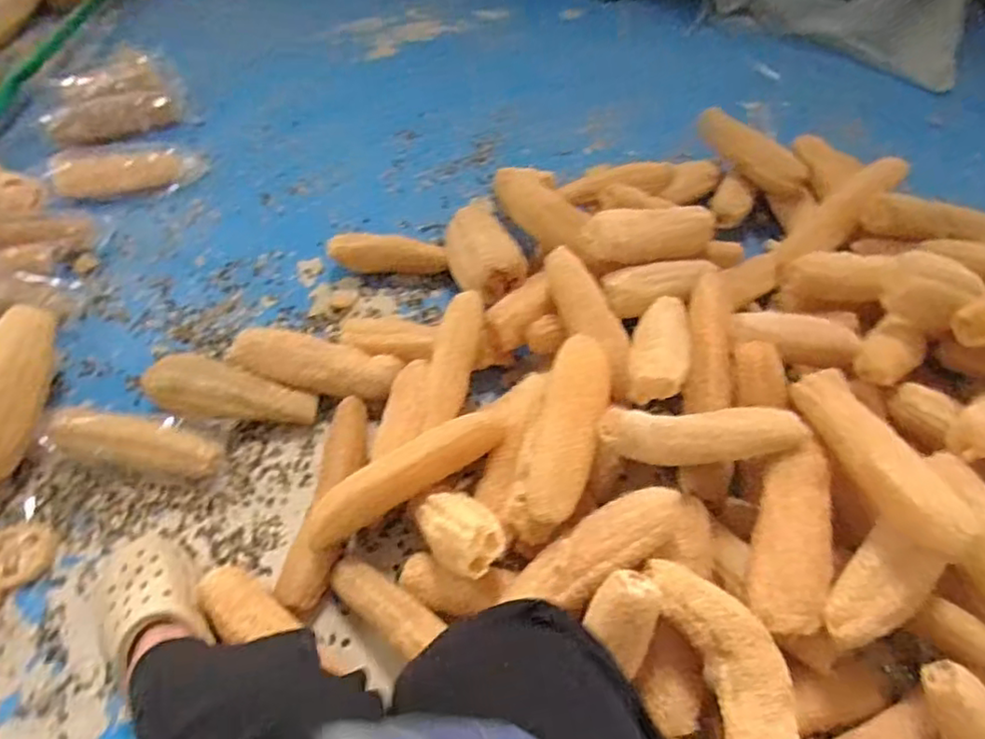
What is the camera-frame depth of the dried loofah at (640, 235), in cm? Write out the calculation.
Opposite edges: (581, 238), (715, 232)
Actual size across the line of sight ≈ 19.8 cm
Size in pixels = sqrt((715 - 581)^2 + (238 - 232)^2) = 134 px
Focal length ≈ 630 px
Distance from the camera = focal length * actual size / size in pixels = 630 * 19.8 / 134 = 93.1 cm
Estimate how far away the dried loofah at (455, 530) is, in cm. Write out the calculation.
Opposite edges: (421, 501), (494, 561)
Actual size across the line of sight ≈ 10.7 cm
Size in pixels = sqrt((494 - 421)^2 + (561 - 501)^2) = 94 px
Distance from the camera = focal length * actual size / size in pixels = 630 * 10.7 / 94 = 71.7 cm
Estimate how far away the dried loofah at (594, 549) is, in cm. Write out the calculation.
Opposite edges: (501, 597), (711, 530)
Actual size across the line of sight ≈ 23.7 cm
Size in pixels = sqrt((711 - 501)^2 + (597 - 530)^2) = 220 px
Distance from the camera = focal length * actual size / size in pixels = 630 * 23.7 / 220 = 67.9 cm
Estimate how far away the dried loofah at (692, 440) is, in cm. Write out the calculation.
Opposite edges: (599, 436), (811, 434)
Actual size across the line of sight ≈ 23.6 cm
Size in pixels = sqrt((811 - 599)^2 + (436 - 434)^2) = 212 px
Distance from the camera = focal length * actual size / size in pixels = 630 * 23.6 / 212 = 70.1 cm
